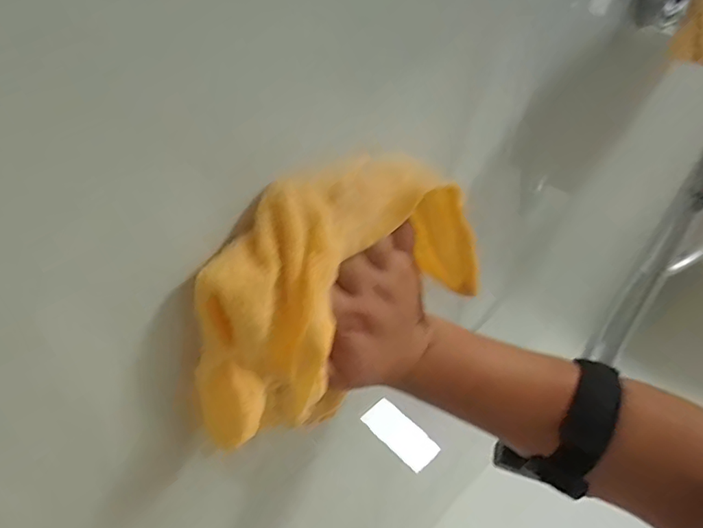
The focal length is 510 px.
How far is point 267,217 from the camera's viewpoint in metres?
0.208

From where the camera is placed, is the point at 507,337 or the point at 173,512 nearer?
the point at 507,337

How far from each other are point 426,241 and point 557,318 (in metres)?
0.566

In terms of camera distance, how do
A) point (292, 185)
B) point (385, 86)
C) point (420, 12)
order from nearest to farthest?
1. point (292, 185)
2. point (420, 12)
3. point (385, 86)

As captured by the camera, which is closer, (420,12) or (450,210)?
(450,210)

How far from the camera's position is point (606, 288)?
678 millimetres

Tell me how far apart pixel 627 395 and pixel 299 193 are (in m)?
0.239

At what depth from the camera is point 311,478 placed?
3.669 ft

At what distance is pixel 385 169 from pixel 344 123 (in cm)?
57.3

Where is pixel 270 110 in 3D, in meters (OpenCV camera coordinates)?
(-0.130, -0.248, 0.822)

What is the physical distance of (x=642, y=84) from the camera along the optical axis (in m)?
0.415

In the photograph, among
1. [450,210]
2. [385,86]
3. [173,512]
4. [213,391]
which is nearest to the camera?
[213,391]

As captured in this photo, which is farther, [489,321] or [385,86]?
[489,321]

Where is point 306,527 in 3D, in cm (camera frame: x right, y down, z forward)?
(-9.7, 56.7, 110.9)

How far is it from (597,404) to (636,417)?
0.98 inches

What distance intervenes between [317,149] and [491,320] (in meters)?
0.404

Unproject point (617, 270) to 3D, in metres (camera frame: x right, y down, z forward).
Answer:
(0.339, 0.009, 0.646)

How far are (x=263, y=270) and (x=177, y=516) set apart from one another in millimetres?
1014

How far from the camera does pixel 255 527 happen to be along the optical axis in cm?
108.2

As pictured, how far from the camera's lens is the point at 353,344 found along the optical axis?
27.6 cm

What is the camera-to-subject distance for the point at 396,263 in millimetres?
281

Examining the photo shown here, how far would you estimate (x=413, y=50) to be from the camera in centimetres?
65.9

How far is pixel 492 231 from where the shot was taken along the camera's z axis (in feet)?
2.448
